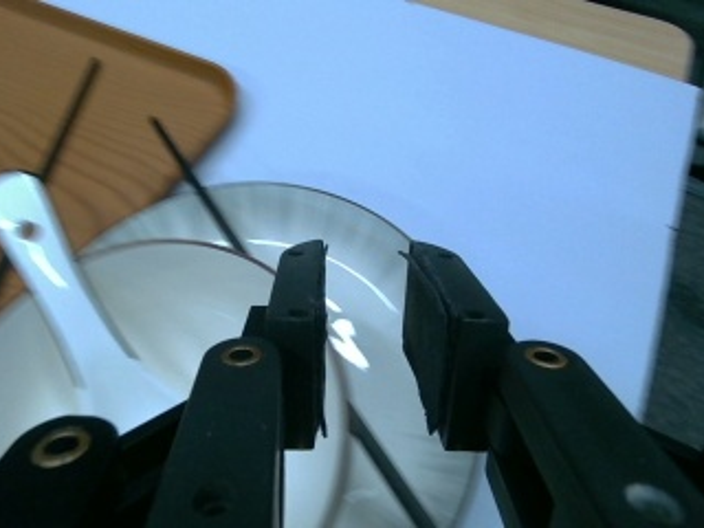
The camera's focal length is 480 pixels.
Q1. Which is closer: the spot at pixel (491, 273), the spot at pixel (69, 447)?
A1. spot at pixel (69, 447)

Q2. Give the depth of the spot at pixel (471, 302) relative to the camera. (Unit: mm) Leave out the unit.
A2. 81

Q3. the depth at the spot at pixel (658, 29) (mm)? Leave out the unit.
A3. 364

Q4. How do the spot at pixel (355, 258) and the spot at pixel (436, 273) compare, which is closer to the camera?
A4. spot at pixel (436, 273)

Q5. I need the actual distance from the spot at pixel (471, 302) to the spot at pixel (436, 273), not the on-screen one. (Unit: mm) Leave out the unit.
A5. 12

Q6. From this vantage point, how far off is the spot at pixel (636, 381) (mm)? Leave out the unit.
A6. 212

